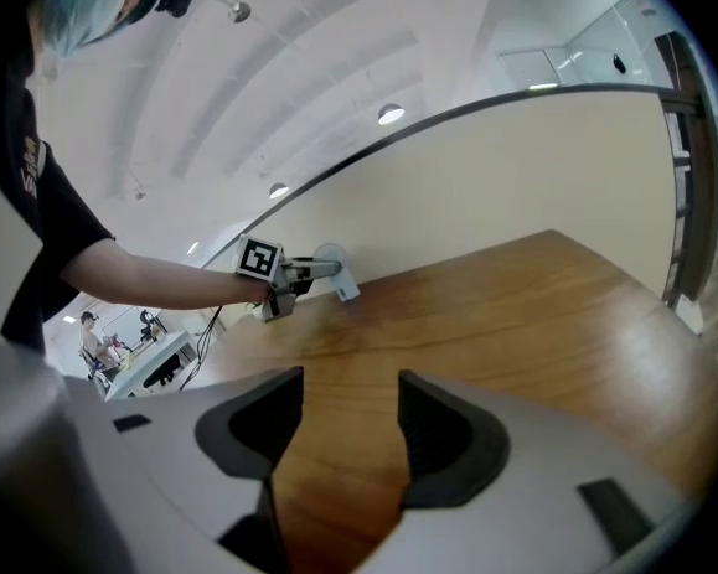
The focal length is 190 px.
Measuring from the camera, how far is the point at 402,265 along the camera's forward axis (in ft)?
1.342

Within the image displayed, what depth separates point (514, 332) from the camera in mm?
162

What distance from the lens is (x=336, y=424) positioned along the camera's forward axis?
163mm

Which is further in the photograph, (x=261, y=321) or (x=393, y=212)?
(x=261, y=321)

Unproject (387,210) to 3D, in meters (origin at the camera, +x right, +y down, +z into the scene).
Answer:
(0.059, -0.157, 0.361)

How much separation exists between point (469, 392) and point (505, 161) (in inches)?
15.57

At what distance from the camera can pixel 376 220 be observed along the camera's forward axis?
1.238 feet

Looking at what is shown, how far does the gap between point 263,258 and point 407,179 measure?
30.4cm

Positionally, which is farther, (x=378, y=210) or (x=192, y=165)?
(x=192, y=165)

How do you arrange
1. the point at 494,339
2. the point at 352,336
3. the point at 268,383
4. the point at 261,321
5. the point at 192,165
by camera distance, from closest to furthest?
the point at 268,383
the point at 494,339
the point at 352,336
the point at 261,321
the point at 192,165

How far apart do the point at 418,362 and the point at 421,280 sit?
18.8cm

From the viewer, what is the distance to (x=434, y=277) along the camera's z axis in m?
0.337

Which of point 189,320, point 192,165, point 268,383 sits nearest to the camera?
point 268,383

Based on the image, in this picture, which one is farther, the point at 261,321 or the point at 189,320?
the point at 189,320

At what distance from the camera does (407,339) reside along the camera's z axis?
0.232 m

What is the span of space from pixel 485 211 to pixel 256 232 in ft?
1.878

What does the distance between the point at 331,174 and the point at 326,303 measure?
0.296 metres

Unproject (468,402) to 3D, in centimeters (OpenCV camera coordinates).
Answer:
(4.1, 4.4, 5.9)

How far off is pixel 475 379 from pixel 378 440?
3.92 inches

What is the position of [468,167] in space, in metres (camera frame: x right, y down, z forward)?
(0.203, -0.215, 0.279)

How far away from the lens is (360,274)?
1.474 feet

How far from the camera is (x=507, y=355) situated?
14.7cm

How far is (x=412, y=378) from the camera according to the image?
92mm
